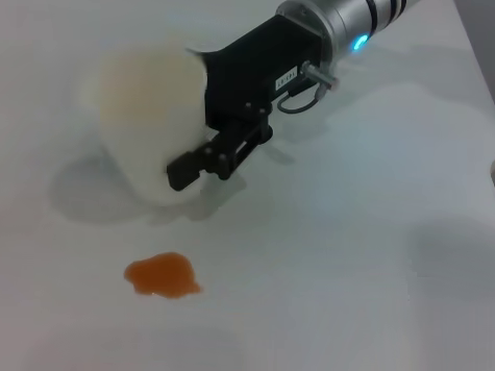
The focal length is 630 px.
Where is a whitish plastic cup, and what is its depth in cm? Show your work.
Pixel: (151, 88)
Endpoints: (150, 47), (150, 202)
Size in the image = 202 - 47 = 155 px
True size ≈ 9.8 cm
Distance = focal length · true size / size in the image = 630 · 9.8 / 155 = 39.8 cm
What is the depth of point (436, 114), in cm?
54.9
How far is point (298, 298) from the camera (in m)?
0.355
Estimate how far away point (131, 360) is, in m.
0.311
